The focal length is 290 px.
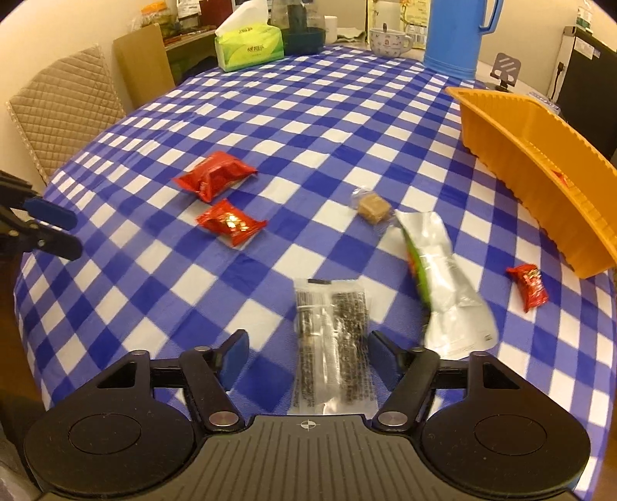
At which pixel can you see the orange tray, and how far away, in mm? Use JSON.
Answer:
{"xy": [540, 162], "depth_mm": 179}

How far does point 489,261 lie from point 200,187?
25.2 cm

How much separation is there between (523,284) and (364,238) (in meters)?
0.13

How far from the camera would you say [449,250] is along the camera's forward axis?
0.18 metres

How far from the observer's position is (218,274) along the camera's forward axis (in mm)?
203

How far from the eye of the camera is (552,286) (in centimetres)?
18.3

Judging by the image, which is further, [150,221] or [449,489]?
[150,221]

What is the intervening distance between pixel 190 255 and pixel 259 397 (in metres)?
0.12

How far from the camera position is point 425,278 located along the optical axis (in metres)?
0.17

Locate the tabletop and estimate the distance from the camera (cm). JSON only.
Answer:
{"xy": [270, 116], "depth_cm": 34.3}

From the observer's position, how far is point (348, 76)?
432 millimetres

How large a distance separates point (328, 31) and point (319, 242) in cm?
71.5

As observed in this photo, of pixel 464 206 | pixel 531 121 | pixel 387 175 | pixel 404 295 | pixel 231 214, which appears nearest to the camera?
pixel 404 295

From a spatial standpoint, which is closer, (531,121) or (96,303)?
(96,303)

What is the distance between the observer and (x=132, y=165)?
0.998ft

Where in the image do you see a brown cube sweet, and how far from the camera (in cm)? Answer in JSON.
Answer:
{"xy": [372, 205], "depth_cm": 22.2}

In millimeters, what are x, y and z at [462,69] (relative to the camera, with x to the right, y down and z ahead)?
(338, -431, 453)

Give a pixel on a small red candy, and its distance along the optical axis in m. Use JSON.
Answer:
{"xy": [528, 287], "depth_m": 0.170}

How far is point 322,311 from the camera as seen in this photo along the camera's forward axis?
0.16m

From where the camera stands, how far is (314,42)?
0.51 meters

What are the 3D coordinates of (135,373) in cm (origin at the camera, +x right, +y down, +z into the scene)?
(-5.1, 3.1, 7.0)
